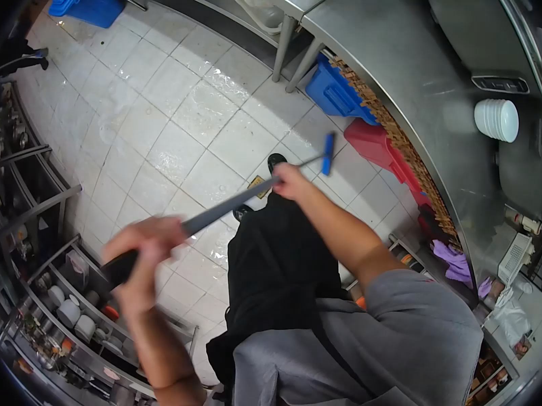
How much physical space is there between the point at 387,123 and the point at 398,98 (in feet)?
0.477

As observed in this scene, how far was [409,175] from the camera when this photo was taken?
26.60 inches

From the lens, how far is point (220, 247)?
53.34 inches

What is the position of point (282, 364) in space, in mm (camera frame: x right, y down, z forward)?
(12, 189, 189)

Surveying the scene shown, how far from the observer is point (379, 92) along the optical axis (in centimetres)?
33.2

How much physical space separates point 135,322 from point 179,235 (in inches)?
5.37

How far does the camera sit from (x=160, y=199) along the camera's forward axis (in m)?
1.221

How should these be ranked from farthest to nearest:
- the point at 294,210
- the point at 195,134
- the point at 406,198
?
the point at 406,198, the point at 195,134, the point at 294,210

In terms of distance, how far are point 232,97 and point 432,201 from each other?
1.088 m

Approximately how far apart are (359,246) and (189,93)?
1160mm

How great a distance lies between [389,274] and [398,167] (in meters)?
0.568

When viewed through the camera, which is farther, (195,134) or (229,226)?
(229,226)

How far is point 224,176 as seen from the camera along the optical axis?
1.200m

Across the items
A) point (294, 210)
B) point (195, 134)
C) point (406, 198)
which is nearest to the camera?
point (294, 210)

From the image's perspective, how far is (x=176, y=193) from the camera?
1227mm

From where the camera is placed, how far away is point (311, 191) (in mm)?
470

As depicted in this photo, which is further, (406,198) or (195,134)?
(406,198)

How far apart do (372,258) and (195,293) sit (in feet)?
5.065

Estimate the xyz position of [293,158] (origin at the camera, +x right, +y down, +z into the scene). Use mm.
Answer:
(128, -253, 1169)

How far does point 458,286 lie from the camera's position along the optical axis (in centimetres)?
81.9

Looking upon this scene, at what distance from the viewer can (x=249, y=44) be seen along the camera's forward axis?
2.571 ft

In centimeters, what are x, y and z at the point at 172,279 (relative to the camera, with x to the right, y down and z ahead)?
(-77.4, 59.7, 142.5)
